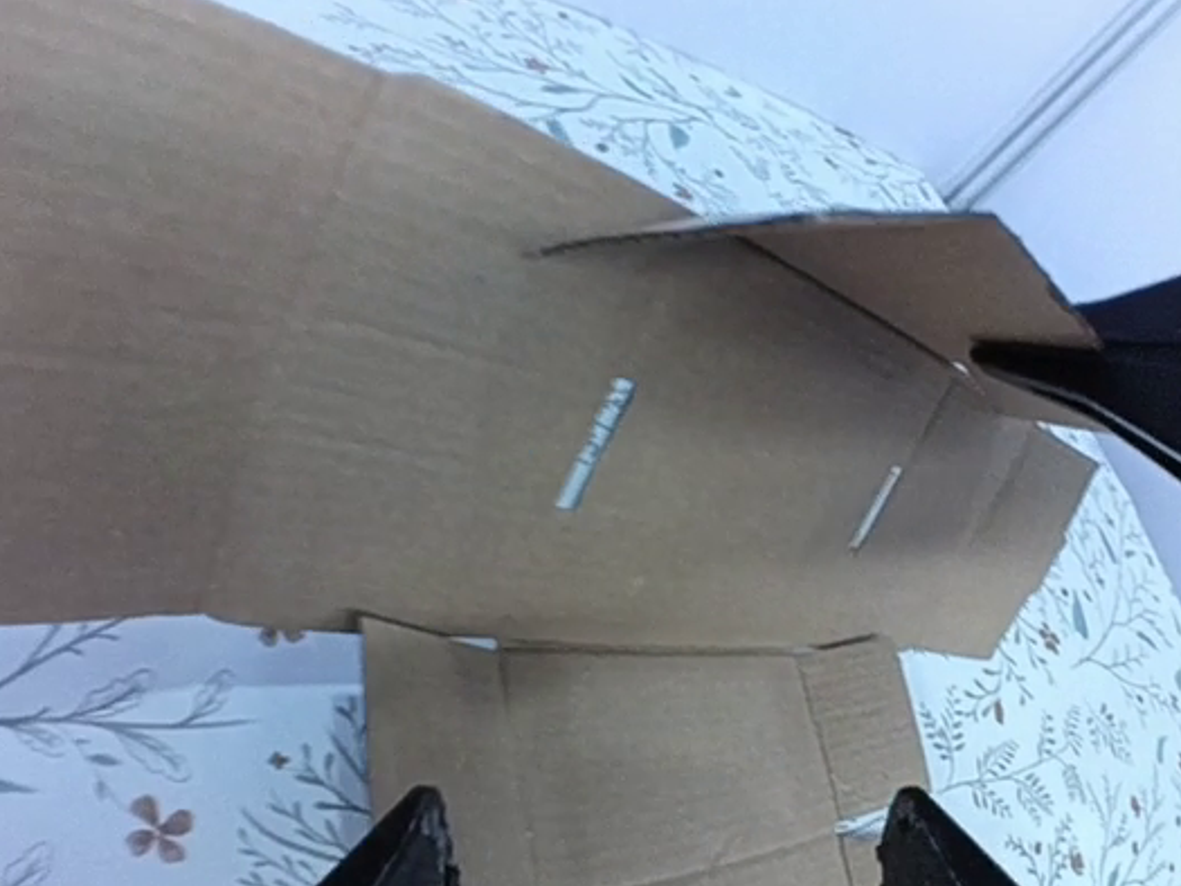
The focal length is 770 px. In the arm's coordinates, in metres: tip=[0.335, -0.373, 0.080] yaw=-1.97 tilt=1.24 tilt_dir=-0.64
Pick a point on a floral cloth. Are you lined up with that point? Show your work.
Floral cloth: at (160, 774)
Going straight down, the gripper lands at: (478, 882)
Error right in the picture ≈ -0.066 m
Error up in the picture ≈ 0.008 m
Picture right, in the arm's axes = (cos(yaw), sin(yaw)) = (cos(-1.97), sin(-1.97)) = (-0.389, -0.921)
Picture up, in the arm's axes = (-sin(yaw), cos(yaw)) = (0.921, -0.389)
Move = error right * picture right + error up * picture up = -0.066 * (-0.389, -0.921) + 0.008 * (0.921, -0.389) = (0.033, 0.058) m
Goal = tip + move = (0.335, -0.373) + (0.033, 0.058) = (0.368, -0.315) m
Length of the move = sqrt(0.033^2 + 0.058^2) = 0.067 m
Lined up (within 0.02 m)? 0.067 >= 0.02, so no
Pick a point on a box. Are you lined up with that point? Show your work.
Box: at (320, 347)
Going straight down, the gripper lands at: (478, 882)
Error right in the picture ≈ -0.062 m
Error up in the picture ≈ 0.062 m
Picture right, in the arm's axes = (cos(yaw), sin(yaw)) = (cos(-1.97), sin(-1.97)) = (-0.389, -0.921)
Picture up, in the arm's axes = (-sin(yaw), cos(yaw)) = (0.921, -0.389)
Move = error right * picture right + error up * picture up = -0.062 * (-0.389, -0.921) + 0.062 * (0.921, -0.389) = (0.081, 0.033) m
Goal = tip + move = (0.335, -0.373) + (0.081, 0.033) = (0.416, -0.340) m
Length of the move = sqrt(0.081^2 + 0.033^2) = 0.087 m
Lined up (within 0.02 m)? 0.087 >= 0.02, so no
